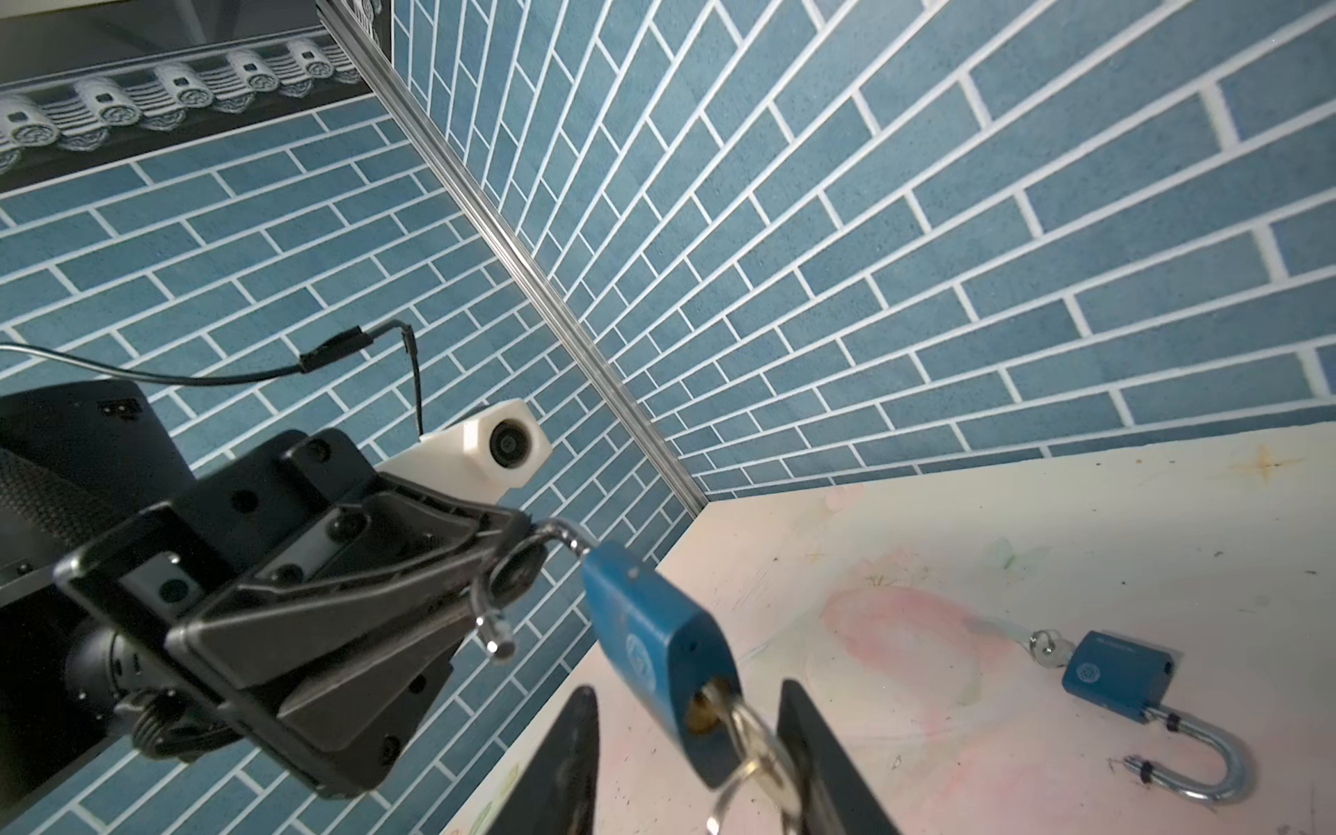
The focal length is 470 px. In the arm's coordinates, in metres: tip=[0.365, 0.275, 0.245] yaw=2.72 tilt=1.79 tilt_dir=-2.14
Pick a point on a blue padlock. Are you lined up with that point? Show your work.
Blue padlock: at (661, 639)
Going straight down, the gripper lands at: (674, 706)
Gap right in the picture ≈ 0.008 m, after correcting for the viewing angle (in raw pixels, the point is left of the landing spot)
Gap up in the picture ≈ -0.006 m, after correcting for the viewing angle (in raw pixels, the point is above the landing spot)
Picture right, in the arm's axes = (cos(yaw), sin(yaw)) = (cos(2.72), sin(2.72)) = (-0.912, 0.409)
Picture up, in the arm's axes = (-sin(yaw), cos(yaw)) = (-0.409, -0.912)
Move = gap right × picture right + gap up × picture up = 0.008 × (-0.912, 0.409) + (-0.006) × (-0.409, -0.912) = (-0.005, 0.009) m
New position = tip + move = (0.365, 0.275) + (-0.005, 0.009) = (0.360, 0.284) m
Distance to move = √((-0.005)² + 0.009²) = 0.010 m
Lined up (within 0.02 m)? 0.010 < 0.02, so yes
